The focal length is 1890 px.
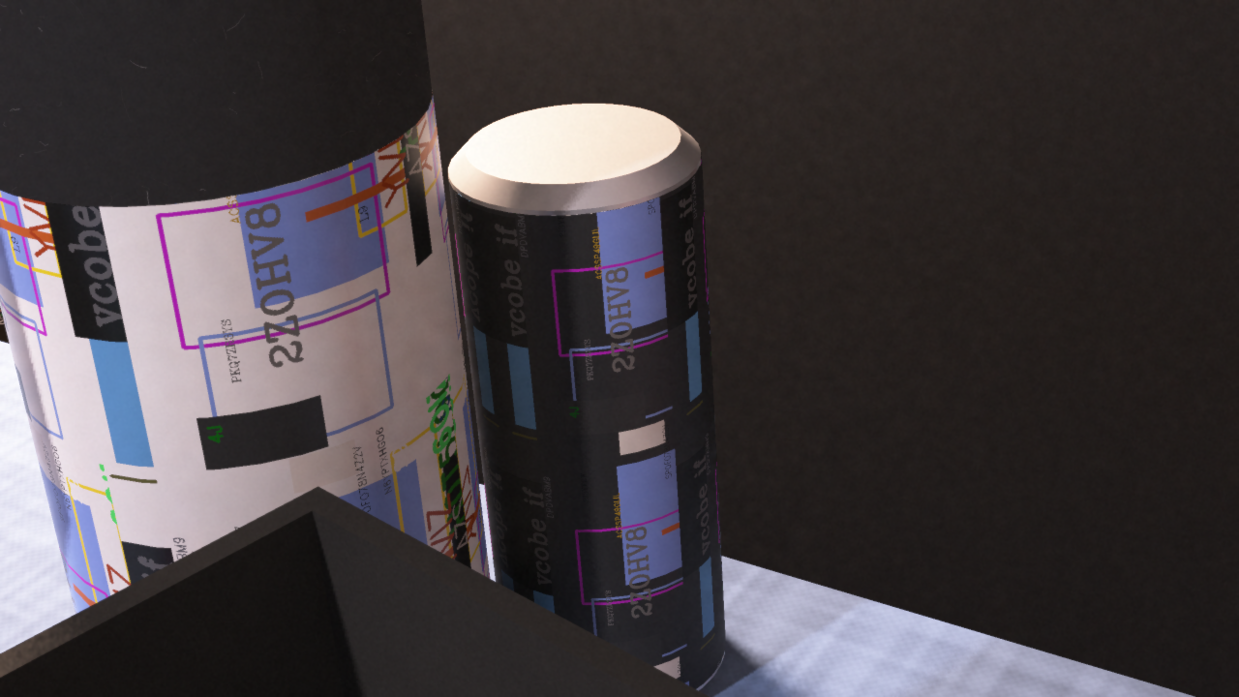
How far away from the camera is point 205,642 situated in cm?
28.9

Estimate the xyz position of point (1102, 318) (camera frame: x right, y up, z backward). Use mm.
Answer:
(154, 10, -601)

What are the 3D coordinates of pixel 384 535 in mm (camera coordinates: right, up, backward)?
(-36, -29, -290)

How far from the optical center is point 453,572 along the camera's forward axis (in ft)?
0.92

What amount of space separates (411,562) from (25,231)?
0.339 ft

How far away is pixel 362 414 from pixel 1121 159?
0.31 m

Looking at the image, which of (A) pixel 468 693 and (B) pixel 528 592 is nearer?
(A) pixel 468 693

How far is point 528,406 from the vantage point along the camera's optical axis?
395 millimetres

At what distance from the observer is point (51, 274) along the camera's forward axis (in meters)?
0.33

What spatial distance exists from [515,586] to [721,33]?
271 millimetres

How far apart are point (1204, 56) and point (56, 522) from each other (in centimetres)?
35.0

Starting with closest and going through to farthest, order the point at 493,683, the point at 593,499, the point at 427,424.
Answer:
1. the point at 493,683
2. the point at 427,424
3. the point at 593,499

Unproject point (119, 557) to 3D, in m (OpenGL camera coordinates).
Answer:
(-0.096, -0.040, -0.361)

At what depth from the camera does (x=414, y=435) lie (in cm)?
36.4

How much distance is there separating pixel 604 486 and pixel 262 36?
131 millimetres

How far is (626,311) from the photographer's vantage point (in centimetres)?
38.3

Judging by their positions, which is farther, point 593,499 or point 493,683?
point 593,499

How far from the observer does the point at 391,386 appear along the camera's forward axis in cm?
35.6

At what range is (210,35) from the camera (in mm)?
310

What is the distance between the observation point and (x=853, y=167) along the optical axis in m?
0.63

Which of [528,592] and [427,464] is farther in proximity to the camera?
[528,592]

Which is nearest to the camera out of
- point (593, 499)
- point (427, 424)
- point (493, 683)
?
point (493, 683)

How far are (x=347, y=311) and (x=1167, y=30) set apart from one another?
0.31 m
